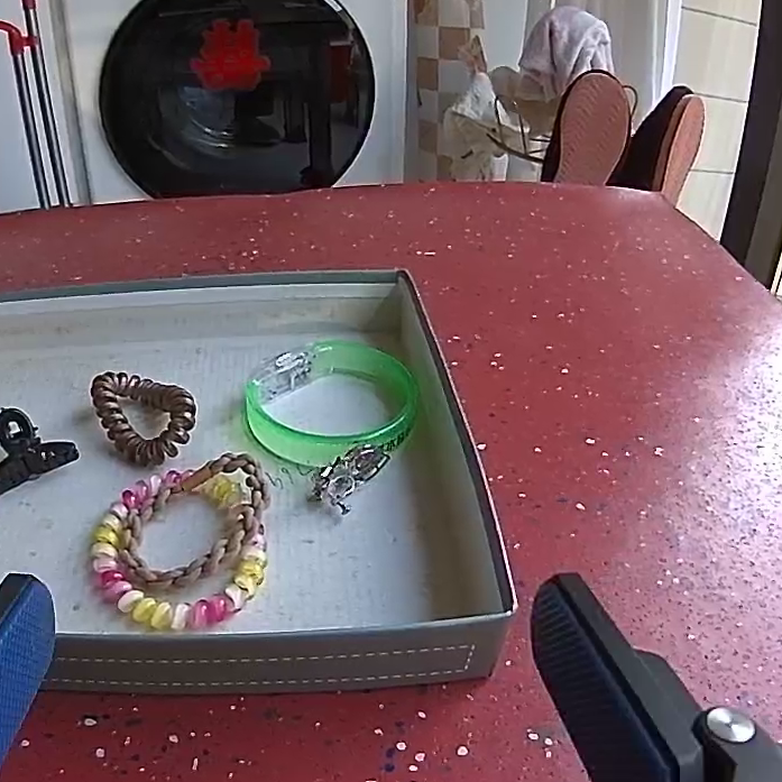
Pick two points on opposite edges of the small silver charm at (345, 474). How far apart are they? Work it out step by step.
Physical size ~ 2.9 cm
Edge pixels: (322, 504), (368, 446)
Size in the image = sqrt((368 - 322)**2 + (504 - 446)**2) = 74 px
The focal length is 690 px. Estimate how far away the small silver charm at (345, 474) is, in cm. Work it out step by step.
Depth = focal length * physical size / size in the image = 690 * 2.9 / 74 = 27.0 cm
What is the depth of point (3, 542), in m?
0.25
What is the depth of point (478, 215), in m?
0.49
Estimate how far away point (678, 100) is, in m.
0.76
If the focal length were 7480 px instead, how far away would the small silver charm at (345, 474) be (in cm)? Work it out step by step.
Depth = focal length * physical size / size in the image = 7480 * 2.9 / 74 = 293.1 cm
